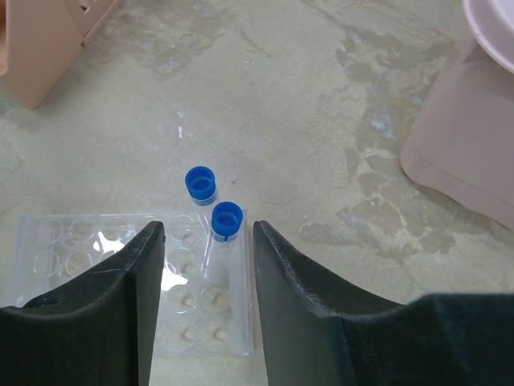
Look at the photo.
Distance from the fingertips to the pink bin at (491, 147): 12.8 centimeters.
